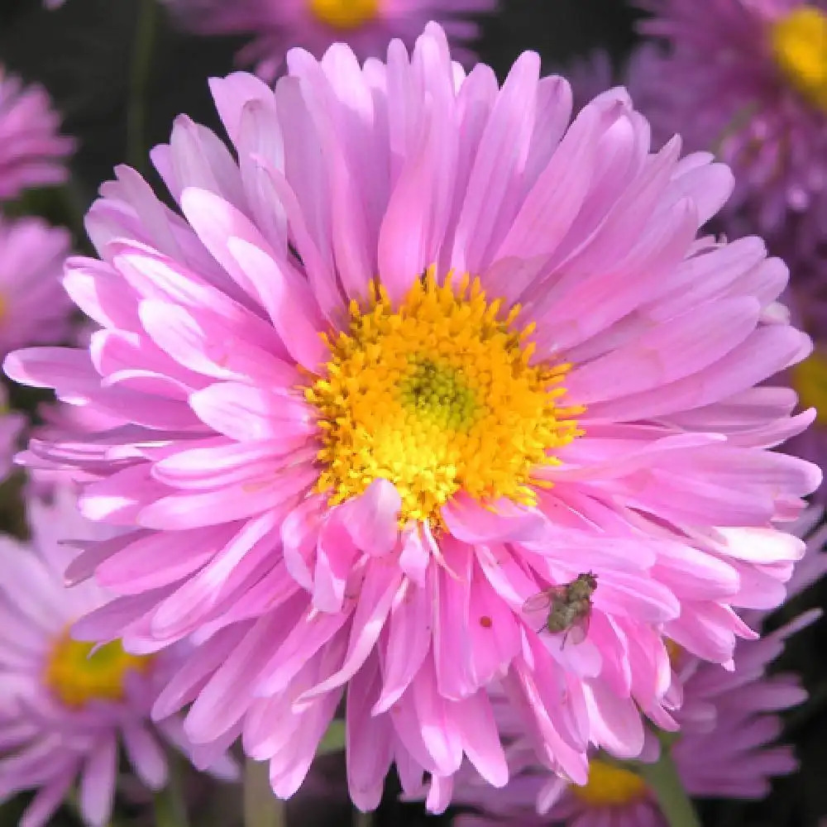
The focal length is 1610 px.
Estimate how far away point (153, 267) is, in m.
0.089
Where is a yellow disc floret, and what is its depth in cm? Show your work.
Pixel: (437, 400)
Edge pixels: (305, 395), (580, 410)
Span in the image = sqrt((580 - 305)^2 + (410 - 395)^2) = 275 px
Real span: about 1.7 cm
Depth = focal length * real span / span in the image = 1610 * 1.7 / 275 = 10.0 cm
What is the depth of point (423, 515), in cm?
9.7
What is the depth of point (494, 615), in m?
0.092
